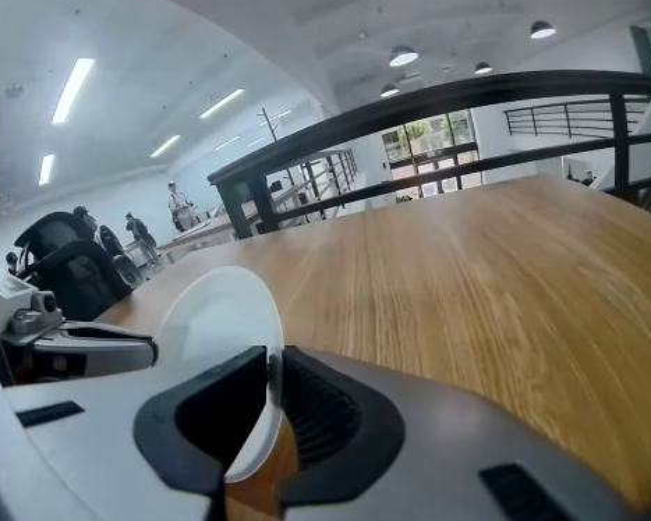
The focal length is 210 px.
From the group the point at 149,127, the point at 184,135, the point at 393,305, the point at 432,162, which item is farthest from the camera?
the point at 432,162

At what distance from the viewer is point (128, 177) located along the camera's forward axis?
439.8 cm

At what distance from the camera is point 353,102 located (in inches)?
234.04

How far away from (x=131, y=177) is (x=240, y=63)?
4.768 metres

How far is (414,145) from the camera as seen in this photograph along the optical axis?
670.0cm

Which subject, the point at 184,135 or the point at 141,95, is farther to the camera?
the point at 184,135

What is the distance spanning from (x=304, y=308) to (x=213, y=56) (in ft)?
16.842

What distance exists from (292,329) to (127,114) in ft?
19.916

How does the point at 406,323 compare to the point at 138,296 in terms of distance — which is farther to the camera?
the point at 138,296

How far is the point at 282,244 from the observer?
511 millimetres

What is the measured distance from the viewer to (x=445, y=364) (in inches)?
6.07

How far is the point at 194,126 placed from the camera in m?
4.748

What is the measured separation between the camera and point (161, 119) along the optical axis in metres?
3.822

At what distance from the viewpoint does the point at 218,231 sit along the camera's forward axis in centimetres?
122.3

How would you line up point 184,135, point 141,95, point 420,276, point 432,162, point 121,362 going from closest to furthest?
point 121,362 → point 420,276 → point 141,95 → point 184,135 → point 432,162

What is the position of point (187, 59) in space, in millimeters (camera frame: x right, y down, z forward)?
(-2349, -3793, 2366)

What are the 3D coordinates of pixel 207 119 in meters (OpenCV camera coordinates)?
(-3.237, -4.111, 4.651)

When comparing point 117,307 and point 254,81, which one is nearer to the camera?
point 117,307

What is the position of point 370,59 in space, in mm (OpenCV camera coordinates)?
(1514, -5343, 4407)

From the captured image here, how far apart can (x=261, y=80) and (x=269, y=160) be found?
5.634 meters

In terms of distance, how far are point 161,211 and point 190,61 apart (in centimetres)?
484.1

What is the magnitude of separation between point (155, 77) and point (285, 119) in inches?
130.58

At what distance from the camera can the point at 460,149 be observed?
6.473m
